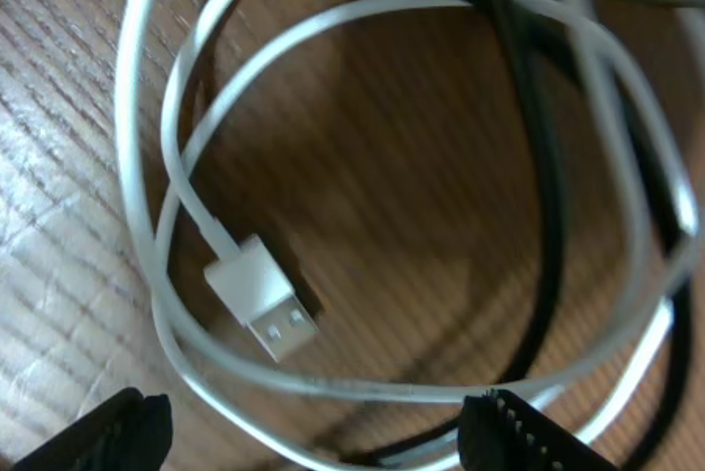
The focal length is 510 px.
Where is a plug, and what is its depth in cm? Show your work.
Pixel: (246, 279)
Edge pixels: (236, 318), (289, 282)
Span in the image = √((289 - 236)² + (318 - 282)²) = 64 px
Physical span ≈ 1.4 cm
Distance = focal length · physical span / span in the image = 510 · 1.4 / 64 = 11.2 cm
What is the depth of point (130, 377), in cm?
11.2
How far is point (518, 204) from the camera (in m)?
0.117
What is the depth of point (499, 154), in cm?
11.1
